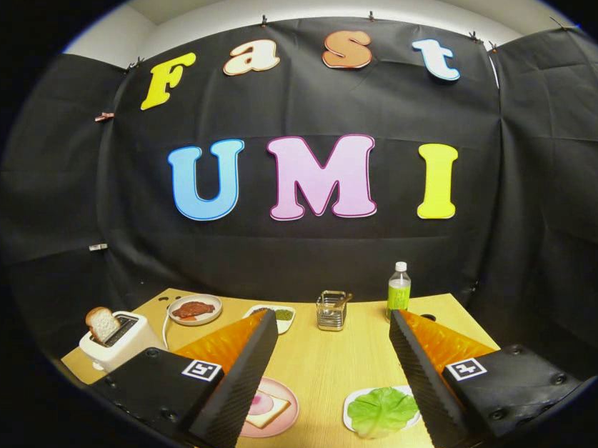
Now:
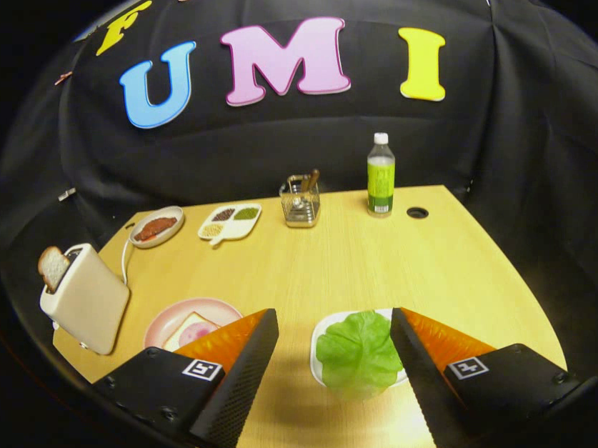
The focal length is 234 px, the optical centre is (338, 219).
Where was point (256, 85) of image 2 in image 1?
[297, 203]
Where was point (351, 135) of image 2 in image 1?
[374, 255]
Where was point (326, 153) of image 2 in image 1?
[352, 270]
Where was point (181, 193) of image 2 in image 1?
[220, 285]
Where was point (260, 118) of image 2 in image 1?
[298, 235]
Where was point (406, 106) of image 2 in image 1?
[421, 226]
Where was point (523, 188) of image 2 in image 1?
[521, 284]
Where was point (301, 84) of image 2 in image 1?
[335, 207]
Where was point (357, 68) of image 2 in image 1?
[382, 190]
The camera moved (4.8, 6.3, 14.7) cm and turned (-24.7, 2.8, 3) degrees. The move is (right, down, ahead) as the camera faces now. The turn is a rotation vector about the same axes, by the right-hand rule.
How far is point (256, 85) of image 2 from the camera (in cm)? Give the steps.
In image 1: (297, 203)
Lens distortion: too large to triangulate
Depth by eye ≈ 54.0 cm
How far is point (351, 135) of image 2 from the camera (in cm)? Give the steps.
In image 1: (374, 255)
Lens distortion: too large to triangulate
Depth by eye ≈ 67.5 cm
